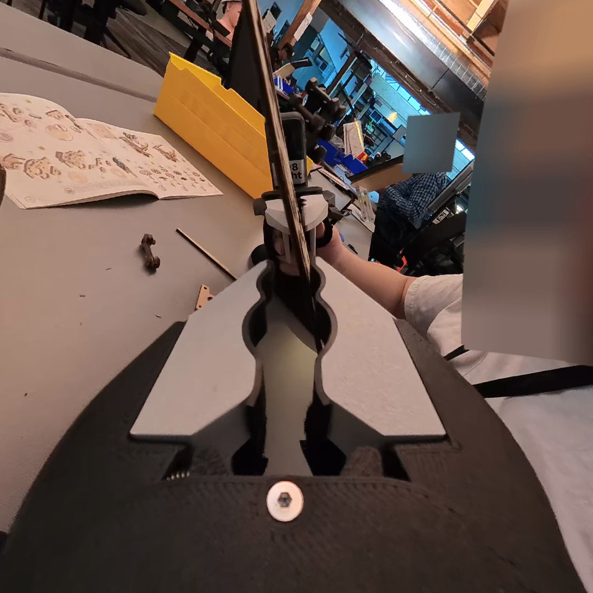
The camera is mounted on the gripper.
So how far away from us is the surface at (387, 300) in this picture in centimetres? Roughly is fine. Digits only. 52
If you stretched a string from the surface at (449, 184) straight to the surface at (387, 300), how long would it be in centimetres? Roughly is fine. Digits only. 149
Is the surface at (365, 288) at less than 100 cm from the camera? Yep.
